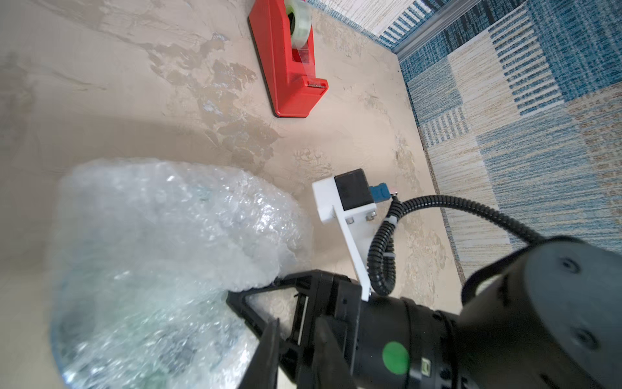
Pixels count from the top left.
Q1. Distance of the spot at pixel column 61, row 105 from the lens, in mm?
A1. Its depth is about 178 mm.

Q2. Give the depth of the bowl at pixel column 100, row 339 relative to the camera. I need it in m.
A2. Around 0.128 m.

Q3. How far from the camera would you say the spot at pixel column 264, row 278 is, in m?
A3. It's 0.165 m away.

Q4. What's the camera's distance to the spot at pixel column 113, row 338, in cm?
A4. Maybe 13.1 cm.

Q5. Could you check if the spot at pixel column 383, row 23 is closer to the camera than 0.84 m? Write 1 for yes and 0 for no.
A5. 1

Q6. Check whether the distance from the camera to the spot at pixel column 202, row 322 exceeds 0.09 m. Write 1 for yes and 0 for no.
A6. 1

